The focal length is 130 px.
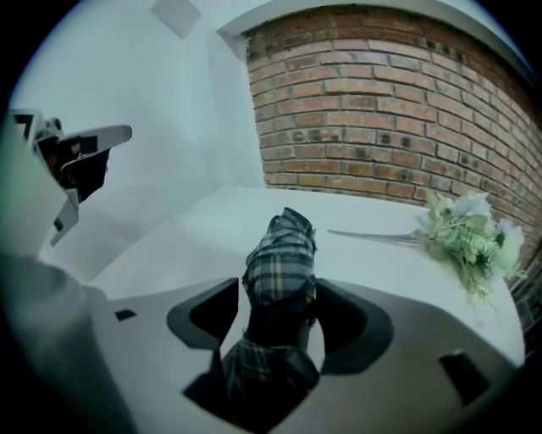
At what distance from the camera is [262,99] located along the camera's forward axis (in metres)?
0.427

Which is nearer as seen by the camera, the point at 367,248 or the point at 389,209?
the point at 367,248

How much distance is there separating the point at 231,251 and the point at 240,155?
43.3cm

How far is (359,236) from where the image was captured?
18.2 cm

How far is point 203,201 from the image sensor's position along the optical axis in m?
0.399

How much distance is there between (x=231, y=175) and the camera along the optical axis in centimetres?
49.5

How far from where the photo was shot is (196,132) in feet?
1.150

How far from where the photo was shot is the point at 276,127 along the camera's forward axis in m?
0.474

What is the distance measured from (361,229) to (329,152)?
14.59 inches

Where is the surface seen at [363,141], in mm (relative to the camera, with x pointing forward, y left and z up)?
(361, -321, 269)

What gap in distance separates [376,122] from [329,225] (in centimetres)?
43.2

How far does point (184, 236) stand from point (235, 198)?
17.9 centimetres

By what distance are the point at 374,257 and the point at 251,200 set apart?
29.6 centimetres

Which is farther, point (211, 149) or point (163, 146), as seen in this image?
point (211, 149)

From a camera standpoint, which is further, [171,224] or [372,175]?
[372,175]

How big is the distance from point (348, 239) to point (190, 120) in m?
0.543

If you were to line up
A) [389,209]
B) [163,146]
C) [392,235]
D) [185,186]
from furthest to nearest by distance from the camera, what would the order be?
1. [185,186]
2. [163,146]
3. [389,209]
4. [392,235]

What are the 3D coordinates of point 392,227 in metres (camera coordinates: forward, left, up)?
(0.180, -0.212, -0.020)

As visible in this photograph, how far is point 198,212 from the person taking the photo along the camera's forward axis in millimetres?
332

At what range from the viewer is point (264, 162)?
58.6 cm

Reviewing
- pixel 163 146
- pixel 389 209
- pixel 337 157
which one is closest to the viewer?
pixel 389 209

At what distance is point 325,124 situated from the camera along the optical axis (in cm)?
39.1

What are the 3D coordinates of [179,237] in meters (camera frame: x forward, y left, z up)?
(0.242, 0.206, -0.047)
